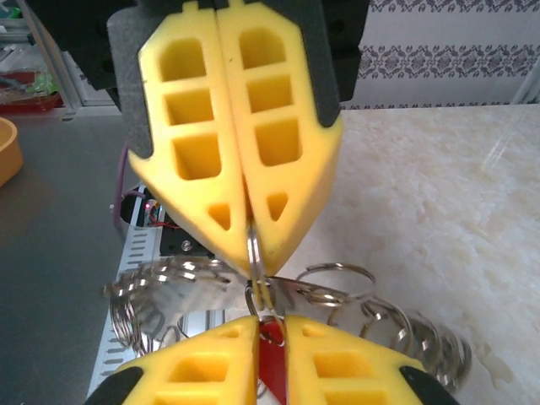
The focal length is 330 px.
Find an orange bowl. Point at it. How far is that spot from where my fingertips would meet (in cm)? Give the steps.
Where the fingertips would meet: at (272, 331), depth ~ 9.3 cm
Orange bowl: at (10, 151), depth ~ 49.0 cm
Forward = object depth - fingertip depth = 49.0 - 9.3 = 39.7 cm
Right of the fingertips ~ -38.8 cm
Down from the fingertips ~ -11.7 cm
Distance = sqrt(forward**2 + right**2 + down**2) = sqrt(39.7**2 + (-38.8)**2 + (-11.7)**2) = 56.7 cm
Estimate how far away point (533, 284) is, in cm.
40.9
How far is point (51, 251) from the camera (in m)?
0.423
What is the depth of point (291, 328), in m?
0.080
